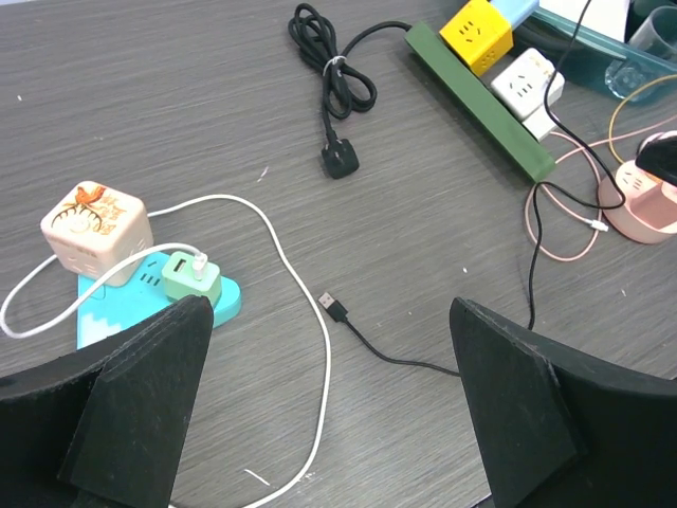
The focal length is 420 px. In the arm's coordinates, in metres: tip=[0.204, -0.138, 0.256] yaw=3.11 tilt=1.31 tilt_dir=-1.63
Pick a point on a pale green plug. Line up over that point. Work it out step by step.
Pale green plug: at (190, 278)
Spot straight below the gripper: (297, 390)
Error right in the picture ~ -0.087 m
Error up in the picture ~ 0.069 m
Picture right, in the arm's axes = (cos(yaw), sin(yaw)) = (cos(3.11), sin(3.11)) = (-1.000, 0.032)
Picture up, in the arm's axes = (-sin(yaw), cos(yaw)) = (-0.032, -1.000)
Move = error right * picture right + error up * picture up = -0.087 * (-1.000, 0.032) + 0.069 * (-0.032, -1.000) = (0.085, -0.072) m
Goal = tip + move = (0.204, -0.138) + (0.085, -0.072) = (0.289, -0.210) m
Distance to move = sqrt(0.085**2 + (-0.072)**2) = 0.111 m
Lined up already (within 0.02 m)? 0.111 >= 0.02, so no
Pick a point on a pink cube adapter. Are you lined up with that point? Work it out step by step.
Pink cube adapter: at (95, 228)
Spot straight below the gripper: (297, 390)
Error right in the picture ~ -0.158 m
Error up in the picture ~ 0.101 m
Picture right, in the arm's axes = (cos(yaw), sin(yaw)) = (cos(3.11), sin(3.11)) = (-1.000, 0.032)
Picture up, in the arm's axes = (-sin(yaw), cos(yaw)) = (-0.032, -1.000)
Move = error right * picture right + error up * picture up = -0.158 * (-1.000, 0.032) + 0.101 * (-0.032, -1.000) = (0.155, -0.106) m
Goal = tip + move = (0.204, -0.138) + (0.155, -0.106) = (0.359, -0.244) m
Distance to move = sqrt(0.155**2 + (-0.106)**2) = 0.188 m
Lined up (within 0.02 m)? 0.188 >= 0.02, so no
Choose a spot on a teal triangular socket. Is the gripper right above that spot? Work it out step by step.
Teal triangular socket: at (223, 306)
Spot straight below the gripper: (297, 390)
Error right in the picture ~ -0.067 m
Error up in the picture ~ 0.064 m
Picture right, in the arm's axes = (cos(yaw), sin(yaw)) = (cos(3.11), sin(3.11)) = (-1.000, 0.032)
Picture up, in the arm's axes = (-sin(yaw), cos(yaw)) = (-0.032, -1.000)
Move = error right * picture right + error up * picture up = -0.067 * (-1.000, 0.032) + 0.064 * (-0.032, -1.000) = (0.065, -0.066) m
Goal = tip + move = (0.204, -0.138) + (0.065, -0.066) = (0.269, -0.204) m
Distance to move = sqrt(0.065**2 + (-0.066)**2) = 0.093 m
Lined up (within 0.02 m)? 0.093 >= 0.02, so no
